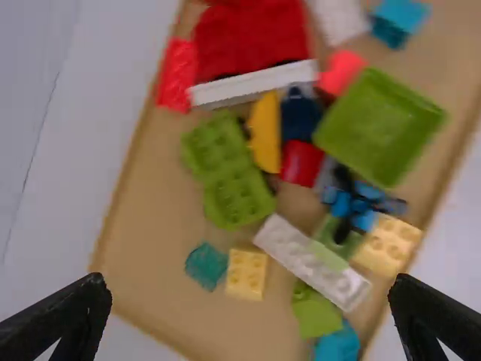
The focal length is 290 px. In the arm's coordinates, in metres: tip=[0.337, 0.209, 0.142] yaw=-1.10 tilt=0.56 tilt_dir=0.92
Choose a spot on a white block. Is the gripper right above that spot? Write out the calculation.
White block: at (313, 262)
Spot straight below the gripper: (297, 231)
Error right in the image ≈ 0.013 m
Error up in the image ≈ -0.026 m
Image right, in the arm's axes = (cos(yaw), sin(yaw)) = (cos(-1.10), sin(-1.10)) = (0.454, -0.891)
Image up, in the arm's axes = (-sin(yaw), cos(yaw)) = (0.891, 0.454)
Move = error right · image right + error up · image up = 0.013 · (0.454, -0.891) + (-0.026) · (0.891, 0.454) = (-0.017, -0.023) m
Goal = tip + move = (0.337, 0.209) + (-0.017, -0.023) = (0.320, 0.186) m
Length of the move = √((-0.017)² + (-0.023)²) = 0.029 m
Lined up (within 0.02 m)? 0.029 ≥ 0.02, so no
